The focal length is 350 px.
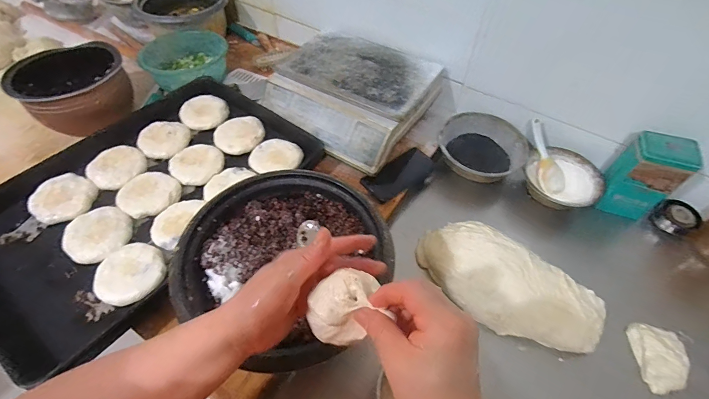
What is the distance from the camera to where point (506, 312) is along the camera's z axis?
588mm

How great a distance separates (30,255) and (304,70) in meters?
0.621

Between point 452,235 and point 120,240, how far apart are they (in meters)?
0.596

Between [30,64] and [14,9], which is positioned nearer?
[30,64]

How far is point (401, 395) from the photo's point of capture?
251mm

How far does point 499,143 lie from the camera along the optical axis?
817 mm

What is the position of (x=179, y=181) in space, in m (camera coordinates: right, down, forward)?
(-0.344, -0.036, 0.692)

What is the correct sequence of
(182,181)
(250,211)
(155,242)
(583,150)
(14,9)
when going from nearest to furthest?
1. (250,211)
2. (155,242)
3. (182,181)
4. (583,150)
5. (14,9)

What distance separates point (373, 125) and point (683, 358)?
640 mm

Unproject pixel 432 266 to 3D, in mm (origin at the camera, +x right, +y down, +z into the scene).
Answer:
(144, 122, 645)

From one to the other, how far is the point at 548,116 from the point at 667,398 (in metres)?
0.562

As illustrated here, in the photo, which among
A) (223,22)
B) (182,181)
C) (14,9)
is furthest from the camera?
(14,9)

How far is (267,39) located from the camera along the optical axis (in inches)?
41.31

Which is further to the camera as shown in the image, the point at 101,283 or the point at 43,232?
the point at 43,232

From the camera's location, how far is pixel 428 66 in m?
0.803

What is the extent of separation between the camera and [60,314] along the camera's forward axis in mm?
544

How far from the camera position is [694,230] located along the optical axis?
0.693 meters

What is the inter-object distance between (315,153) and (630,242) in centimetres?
69.7

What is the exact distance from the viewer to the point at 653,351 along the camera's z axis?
561 mm

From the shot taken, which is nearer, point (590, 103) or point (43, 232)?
point (43, 232)

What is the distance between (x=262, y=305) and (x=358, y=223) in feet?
0.854

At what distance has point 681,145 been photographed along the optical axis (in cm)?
61.6

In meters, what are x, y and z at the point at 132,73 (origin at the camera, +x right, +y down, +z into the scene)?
(-0.612, -0.347, 0.968)
